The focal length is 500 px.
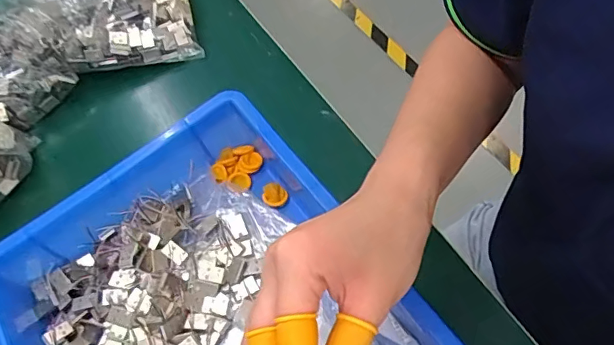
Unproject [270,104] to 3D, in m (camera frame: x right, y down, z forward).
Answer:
(-0.035, -0.066, 0.477)

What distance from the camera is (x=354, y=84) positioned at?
2.210 meters

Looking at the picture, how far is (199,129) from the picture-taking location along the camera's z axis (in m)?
0.407

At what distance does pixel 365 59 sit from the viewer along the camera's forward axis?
214.1 cm

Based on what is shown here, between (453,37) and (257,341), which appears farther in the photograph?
(453,37)

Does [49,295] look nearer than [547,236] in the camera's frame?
No

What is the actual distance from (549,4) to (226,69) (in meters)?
0.323

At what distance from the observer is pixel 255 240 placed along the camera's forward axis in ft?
1.294

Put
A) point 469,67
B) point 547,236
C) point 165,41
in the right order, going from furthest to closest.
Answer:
point 165,41 → point 469,67 → point 547,236

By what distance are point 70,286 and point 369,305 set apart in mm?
276

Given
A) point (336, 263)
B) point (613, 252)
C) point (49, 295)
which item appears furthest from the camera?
point (49, 295)

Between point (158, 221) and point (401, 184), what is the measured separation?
0.226m

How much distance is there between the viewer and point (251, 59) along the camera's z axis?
50.2cm

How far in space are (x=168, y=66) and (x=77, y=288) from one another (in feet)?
0.790

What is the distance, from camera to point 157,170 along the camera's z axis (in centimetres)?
40.7

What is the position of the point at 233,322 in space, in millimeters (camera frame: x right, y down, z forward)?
(-54, 110, 363)

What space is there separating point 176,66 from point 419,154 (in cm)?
33.1

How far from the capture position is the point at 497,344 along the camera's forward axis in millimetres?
331

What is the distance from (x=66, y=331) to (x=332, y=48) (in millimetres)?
1787

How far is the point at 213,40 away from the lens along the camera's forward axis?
522 millimetres

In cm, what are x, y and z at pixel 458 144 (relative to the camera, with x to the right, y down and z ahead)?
(9.9, -1.8, 32.5)

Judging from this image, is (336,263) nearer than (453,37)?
Yes

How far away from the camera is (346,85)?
86.69 inches
